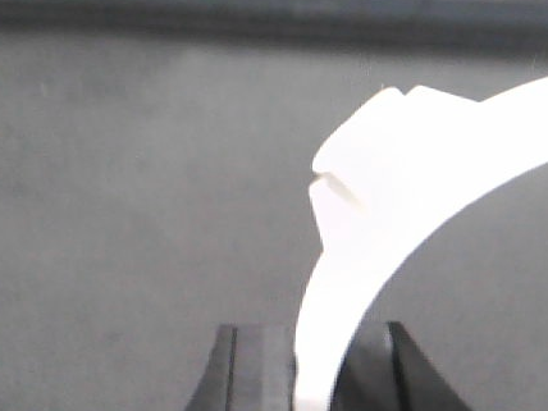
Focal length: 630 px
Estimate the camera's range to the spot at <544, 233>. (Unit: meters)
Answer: 0.533 metres
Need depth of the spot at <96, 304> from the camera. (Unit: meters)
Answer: 0.504 metres
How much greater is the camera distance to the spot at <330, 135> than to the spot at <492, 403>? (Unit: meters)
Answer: 0.267 metres
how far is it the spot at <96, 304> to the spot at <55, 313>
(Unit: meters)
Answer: 0.030 metres
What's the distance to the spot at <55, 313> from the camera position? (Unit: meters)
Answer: 0.499 metres
